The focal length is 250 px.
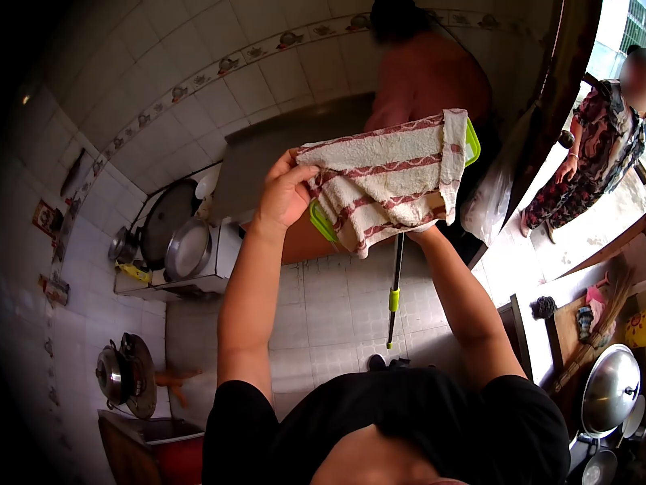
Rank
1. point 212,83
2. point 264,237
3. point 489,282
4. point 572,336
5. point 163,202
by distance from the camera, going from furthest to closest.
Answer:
point 163,202 → point 489,282 → point 212,83 → point 572,336 → point 264,237

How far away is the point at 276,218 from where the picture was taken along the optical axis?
0.333 metres

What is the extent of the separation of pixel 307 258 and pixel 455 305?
56.40 inches

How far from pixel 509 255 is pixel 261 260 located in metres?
1.675

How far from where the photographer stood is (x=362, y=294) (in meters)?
1.554

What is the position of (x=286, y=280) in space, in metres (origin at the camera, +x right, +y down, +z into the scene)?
(-0.262, 0.262, 1.734)

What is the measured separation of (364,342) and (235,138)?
152.4cm

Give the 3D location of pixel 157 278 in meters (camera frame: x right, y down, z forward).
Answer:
(-1.071, 0.215, 1.315)

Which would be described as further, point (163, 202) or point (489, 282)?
point (163, 202)

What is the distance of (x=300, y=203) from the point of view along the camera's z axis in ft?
1.181

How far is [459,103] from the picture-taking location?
1.914ft

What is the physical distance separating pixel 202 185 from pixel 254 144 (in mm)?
439

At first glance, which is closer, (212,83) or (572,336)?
(572,336)

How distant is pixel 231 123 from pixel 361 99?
3.248 feet

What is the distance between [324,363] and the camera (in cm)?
144.2

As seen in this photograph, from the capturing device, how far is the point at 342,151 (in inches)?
12.78

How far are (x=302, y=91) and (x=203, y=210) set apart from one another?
0.844 metres

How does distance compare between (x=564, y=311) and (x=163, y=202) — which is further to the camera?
(x=163, y=202)

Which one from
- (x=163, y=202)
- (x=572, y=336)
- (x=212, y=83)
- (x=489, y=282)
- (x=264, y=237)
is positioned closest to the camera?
(x=264, y=237)

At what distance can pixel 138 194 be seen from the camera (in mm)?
1750

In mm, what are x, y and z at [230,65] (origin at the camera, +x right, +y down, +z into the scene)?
(-532, -918, 992)

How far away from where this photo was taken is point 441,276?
37.5 centimetres

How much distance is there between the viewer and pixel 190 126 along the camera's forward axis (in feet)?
4.130
